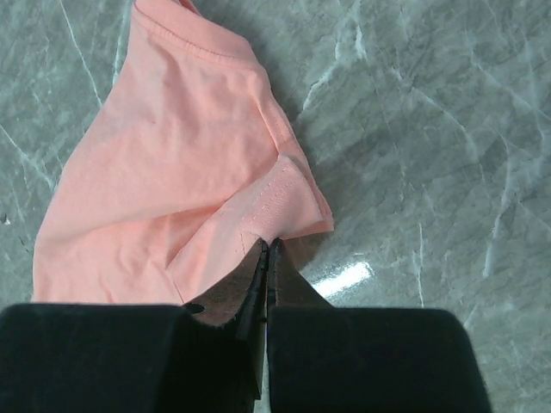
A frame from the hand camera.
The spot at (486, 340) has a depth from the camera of 244 mm.
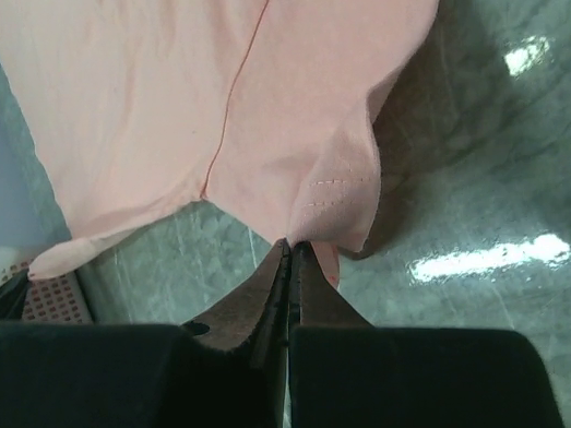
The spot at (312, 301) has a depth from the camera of 91 mm.
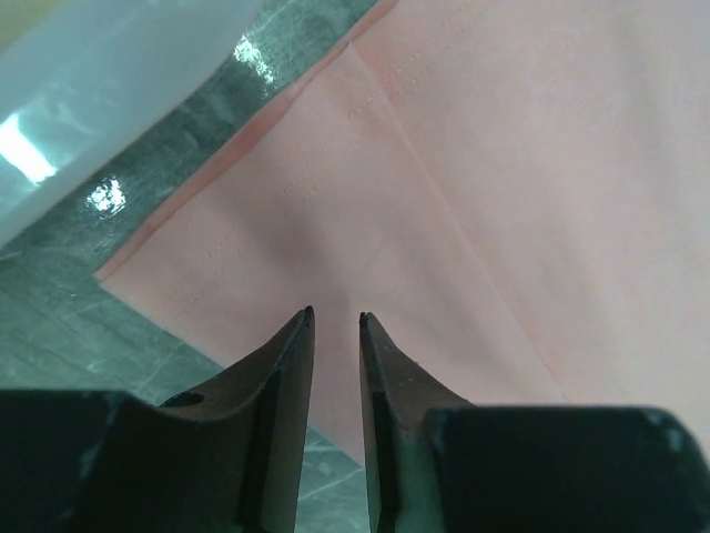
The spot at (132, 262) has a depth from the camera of 154 mm.
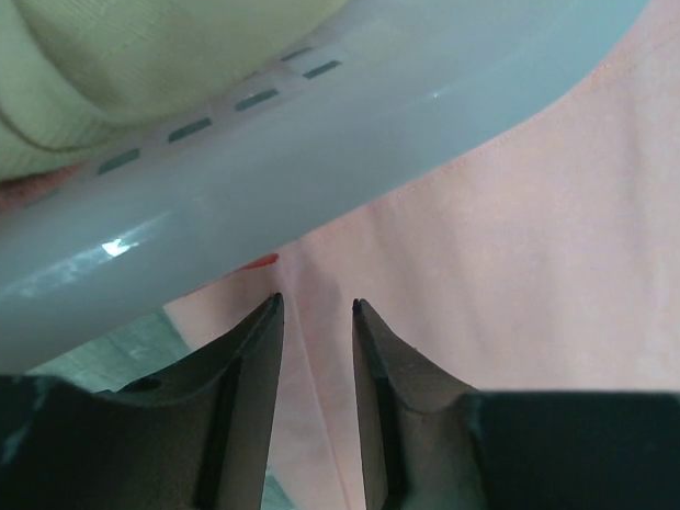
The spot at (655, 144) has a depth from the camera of 198 mm.
